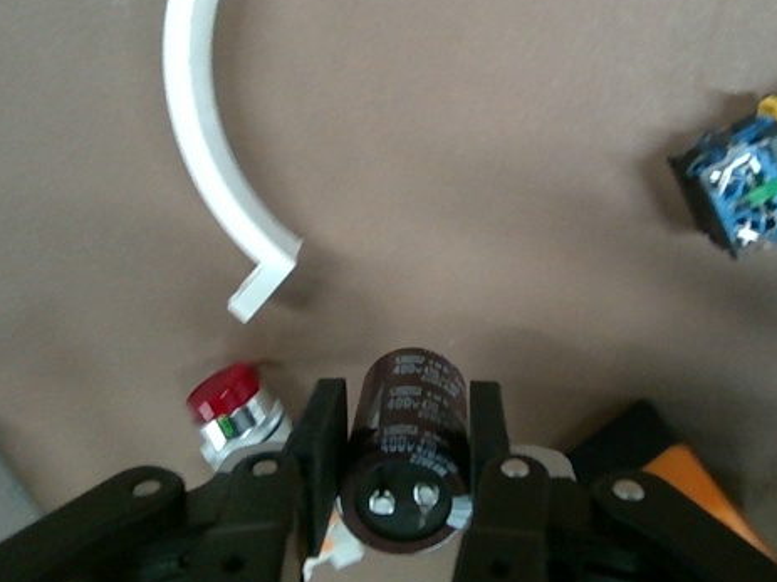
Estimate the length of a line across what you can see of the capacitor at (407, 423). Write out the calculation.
Real span ≈ 4.6 cm
Edge pixels: (401, 551), (412, 347)
Span in pixels = √((412 − 401)² + (551 − 347)²) = 204 px
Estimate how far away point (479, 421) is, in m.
0.140
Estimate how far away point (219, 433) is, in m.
0.214
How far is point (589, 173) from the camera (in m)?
0.224
